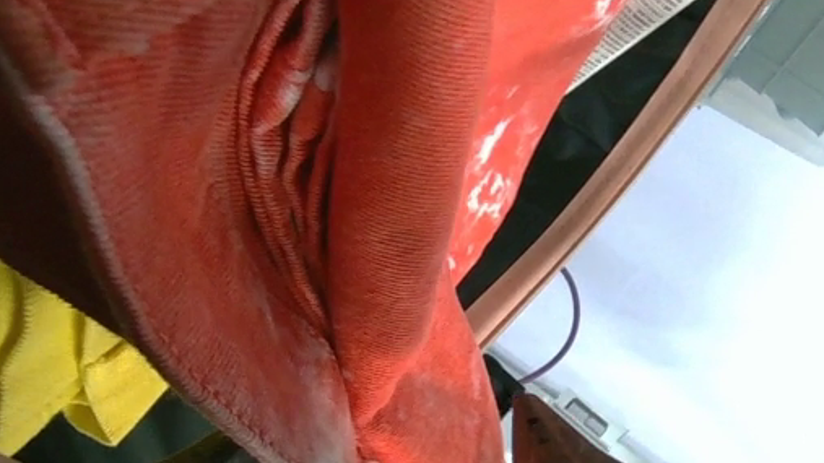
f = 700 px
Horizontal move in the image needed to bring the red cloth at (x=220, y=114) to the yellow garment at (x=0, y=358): left.
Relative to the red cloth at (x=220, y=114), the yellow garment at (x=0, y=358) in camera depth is farther.
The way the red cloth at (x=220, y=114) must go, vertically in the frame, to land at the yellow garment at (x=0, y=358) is down.
